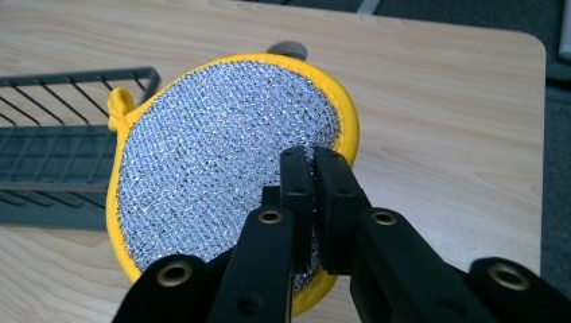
Q1. Is the spot at (515, 170) farther from the camera than the spot at (272, 217), or is it the other way around?
A1. The spot at (515, 170)

Q2. Estimate the distance between the camera and the spot at (193, 57). (in mm)
A2. 356 millimetres

Q3. Distance from the spot at (193, 57) to the spot at (272, 24) in mm?
A3. 106 millimetres

